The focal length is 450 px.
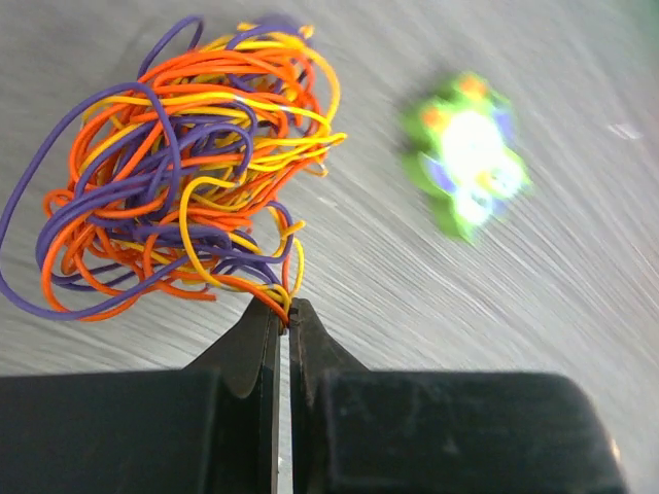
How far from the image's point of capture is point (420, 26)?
20.2 centimetres

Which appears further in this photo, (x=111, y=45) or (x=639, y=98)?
(x=639, y=98)

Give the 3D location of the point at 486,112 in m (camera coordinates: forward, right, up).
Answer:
(0.208, 0.071, 0.061)

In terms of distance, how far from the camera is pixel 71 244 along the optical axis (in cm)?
11.6

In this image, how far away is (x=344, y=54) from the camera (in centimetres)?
18.7

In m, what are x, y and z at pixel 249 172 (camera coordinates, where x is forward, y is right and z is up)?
(0.130, -0.024, 0.022)

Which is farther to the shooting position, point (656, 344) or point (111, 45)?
point (656, 344)

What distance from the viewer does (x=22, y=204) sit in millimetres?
140

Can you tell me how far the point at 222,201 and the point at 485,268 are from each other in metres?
0.180

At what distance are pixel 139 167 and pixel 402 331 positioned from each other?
0.168m

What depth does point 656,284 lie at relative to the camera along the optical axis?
36.2 cm

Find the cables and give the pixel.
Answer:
(167,164)

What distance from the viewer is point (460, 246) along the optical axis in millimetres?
246

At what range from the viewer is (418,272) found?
235 mm

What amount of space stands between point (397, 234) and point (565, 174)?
12.6 cm

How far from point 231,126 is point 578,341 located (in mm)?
305

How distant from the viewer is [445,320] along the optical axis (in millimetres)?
253

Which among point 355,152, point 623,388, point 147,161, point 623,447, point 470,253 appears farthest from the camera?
point 623,447
